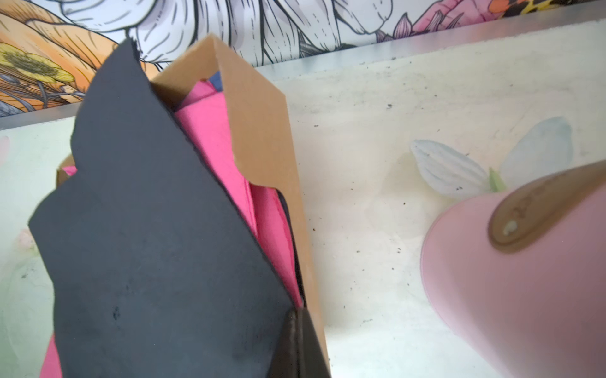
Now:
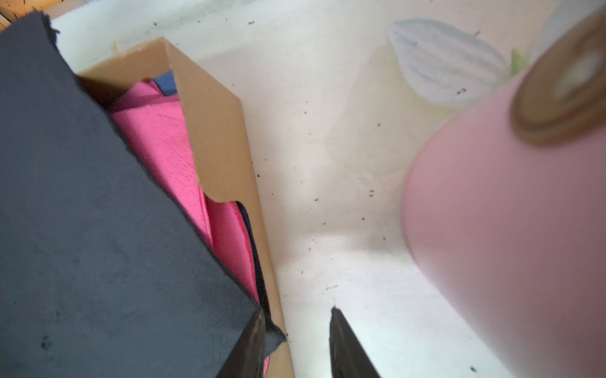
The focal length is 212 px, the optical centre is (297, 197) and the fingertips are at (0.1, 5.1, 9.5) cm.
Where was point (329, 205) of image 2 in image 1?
[367, 256]
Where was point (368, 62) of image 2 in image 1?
[397, 162]
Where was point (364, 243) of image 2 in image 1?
[393, 287]
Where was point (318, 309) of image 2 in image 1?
[357, 338]
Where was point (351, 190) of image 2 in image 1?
[384, 247]
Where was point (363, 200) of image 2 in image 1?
[392, 255]
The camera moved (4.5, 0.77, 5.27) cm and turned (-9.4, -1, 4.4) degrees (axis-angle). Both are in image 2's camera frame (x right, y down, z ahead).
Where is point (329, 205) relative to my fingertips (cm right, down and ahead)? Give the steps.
In image 1: (367, 256)
Lens distortion: small
Corrected for the turn = (367, 256) rotated by (9.4, 1, -4.4) degrees = (372, 215)
Parallax in x = 372 − 329 = 43 px
Pixels from centre = 372 − 297 = 75 px
Depth = (focal length × move right − pixels from centre × move ahead) ÷ parallax = (212 × 4.5 − 75 × 5.27) ÷ 43 = (954 − 395.25) ÷ 43 = 558.75 ÷ 43 = 13.0 cm
Right of the camera = (x − centre x) × depth ÷ focal length = (329 − 297) × 13.0 ÷ 212 = 2.0 cm
Down from the camera = (y − centre y) × depth ÷ focal length = (205 − 197) × 13.0 ÷ 212 = 0.5 cm
From the fingertips = (right, down, depth) − fingertips = (2.0, 0.5, 13.0) − (0.1, 5.1, 9.5) = (1.9, -4.6, 3.5) cm
If I closed now, would that point be between the fingertips? no
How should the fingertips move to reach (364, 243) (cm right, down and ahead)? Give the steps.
In image 1: (393, 287)
Lens distortion: small
Corrected for the turn = (393, 287) rotated by (9.4, 1, -4.4) degrees = (398, 242)
Parallax in x = 398 − 364 = 34 px
Pixels from centre = 398 − 297 = 101 px
Depth = (focal length × move right − pixels from centre × move ahead) ÷ parallax = (212 × 4.5 − 101 × 5.27) ÷ 34 = (954 − 532.27) ÷ 34 = 421.73 ÷ 34 = 12.4 cm
Right of the camera ≈ 3.9 cm
Down from the camera ≈ 2.5 cm
From the fingertips = (right, down, depth) − fingertips = (3.9, 2.5, 12.4) − (0.1, 5.1, 9.5) = (3.8, -2.6, 2.9) cm
If I closed now, would that point be between the fingertips? no
